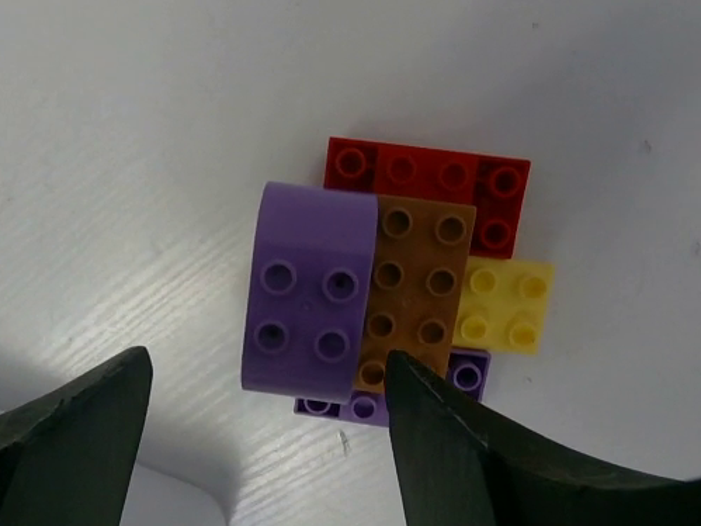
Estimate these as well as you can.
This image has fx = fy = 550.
<question>Suppose the yellow brick @ column 503, row 305 is centered in the frame; which way should the camera turn to center the purple lego @ column 316, row 235 instead, left or right? Format: JSON</question>
<answer>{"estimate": "left"}</answer>
<question>Which way do you tap the purple brick @ column 365, row 409, left or right in this view, to open the gap between it and the yellow brick @ column 503, row 305? Format: JSON</question>
<answer>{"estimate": "left"}</answer>
